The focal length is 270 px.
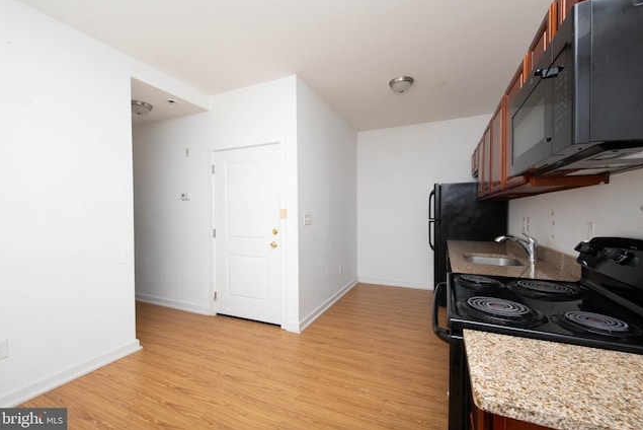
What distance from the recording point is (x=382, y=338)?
2664 mm

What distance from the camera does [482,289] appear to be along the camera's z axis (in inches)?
52.6

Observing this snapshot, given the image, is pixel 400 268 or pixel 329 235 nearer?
pixel 329 235

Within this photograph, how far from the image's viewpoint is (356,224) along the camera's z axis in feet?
15.5

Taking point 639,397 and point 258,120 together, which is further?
point 258,120

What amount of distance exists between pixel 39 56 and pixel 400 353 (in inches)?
139

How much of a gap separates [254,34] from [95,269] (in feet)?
7.32

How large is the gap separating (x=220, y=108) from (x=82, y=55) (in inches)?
48.9

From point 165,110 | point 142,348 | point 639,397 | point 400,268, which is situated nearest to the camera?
point 639,397

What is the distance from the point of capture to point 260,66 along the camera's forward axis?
2.57 m

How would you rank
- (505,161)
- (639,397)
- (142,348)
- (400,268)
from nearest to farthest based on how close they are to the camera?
1. (639,397)
2. (505,161)
3. (142,348)
4. (400,268)

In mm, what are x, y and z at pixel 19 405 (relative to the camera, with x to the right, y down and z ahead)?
(-1936, 1218, 1750)

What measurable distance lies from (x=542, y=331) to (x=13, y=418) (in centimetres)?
280

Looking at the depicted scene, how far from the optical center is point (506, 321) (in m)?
0.92

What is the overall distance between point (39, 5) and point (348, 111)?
2961mm

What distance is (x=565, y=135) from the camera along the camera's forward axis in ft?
2.20

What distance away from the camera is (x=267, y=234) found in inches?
118

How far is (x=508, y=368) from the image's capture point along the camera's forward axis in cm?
69

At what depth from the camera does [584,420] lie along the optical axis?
51 cm

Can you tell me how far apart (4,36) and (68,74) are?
339 mm

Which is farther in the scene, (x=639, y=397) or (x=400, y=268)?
(x=400, y=268)

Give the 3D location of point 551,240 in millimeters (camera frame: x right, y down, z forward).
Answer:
(1734, 194, 2062)

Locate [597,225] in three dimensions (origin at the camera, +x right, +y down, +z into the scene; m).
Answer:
(1.46, 0.06, 1.44)
